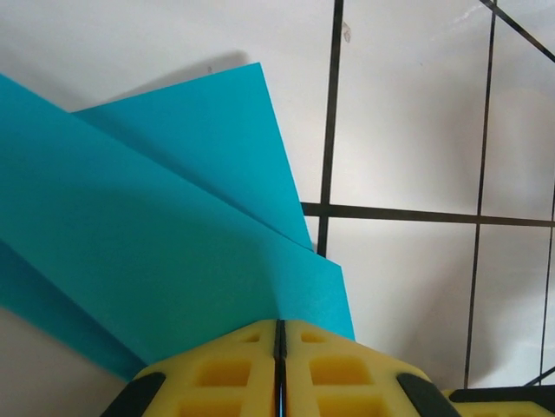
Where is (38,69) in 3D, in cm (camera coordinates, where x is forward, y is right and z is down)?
(6.3, -4.4, -2.6)

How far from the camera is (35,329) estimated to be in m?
0.065

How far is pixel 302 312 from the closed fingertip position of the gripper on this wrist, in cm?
0.9

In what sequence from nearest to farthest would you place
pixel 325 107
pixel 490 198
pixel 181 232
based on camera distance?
1. pixel 181 232
2. pixel 325 107
3. pixel 490 198

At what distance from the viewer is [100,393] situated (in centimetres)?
7.2

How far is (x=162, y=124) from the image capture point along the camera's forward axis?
7.0 cm

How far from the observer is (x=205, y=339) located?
74mm

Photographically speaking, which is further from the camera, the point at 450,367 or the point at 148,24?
the point at 450,367

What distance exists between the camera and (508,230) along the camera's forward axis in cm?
18.2

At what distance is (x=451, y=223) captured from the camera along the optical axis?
0.148 m

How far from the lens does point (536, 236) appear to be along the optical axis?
0.674 feet

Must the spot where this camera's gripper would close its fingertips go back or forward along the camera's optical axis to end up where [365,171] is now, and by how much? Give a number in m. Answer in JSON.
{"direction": "forward", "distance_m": 0.021}

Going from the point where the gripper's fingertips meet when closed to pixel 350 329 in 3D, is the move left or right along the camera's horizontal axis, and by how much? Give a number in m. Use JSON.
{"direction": "right", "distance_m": 0.022}

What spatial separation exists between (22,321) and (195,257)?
34mm

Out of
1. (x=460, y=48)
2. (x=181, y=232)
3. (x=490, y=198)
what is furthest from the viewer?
(x=490, y=198)

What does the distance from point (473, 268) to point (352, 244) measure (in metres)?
0.085

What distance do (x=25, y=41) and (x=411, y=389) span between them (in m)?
0.093

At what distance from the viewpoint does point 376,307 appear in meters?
0.122

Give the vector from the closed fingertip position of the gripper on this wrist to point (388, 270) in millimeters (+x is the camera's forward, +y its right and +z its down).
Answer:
(31, 39, -12)

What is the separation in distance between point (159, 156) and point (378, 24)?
0.091m

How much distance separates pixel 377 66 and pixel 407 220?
2.22 inches

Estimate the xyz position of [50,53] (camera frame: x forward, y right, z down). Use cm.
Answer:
(6.4, -4.2, -2.9)

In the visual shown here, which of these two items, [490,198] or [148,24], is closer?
[148,24]

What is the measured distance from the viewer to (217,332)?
7.6 centimetres

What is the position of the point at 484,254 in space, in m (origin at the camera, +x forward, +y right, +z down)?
(0.168, 0.103, 0.022)

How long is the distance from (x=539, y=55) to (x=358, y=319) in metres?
0.191

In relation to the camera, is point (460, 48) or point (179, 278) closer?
point (179, 278)
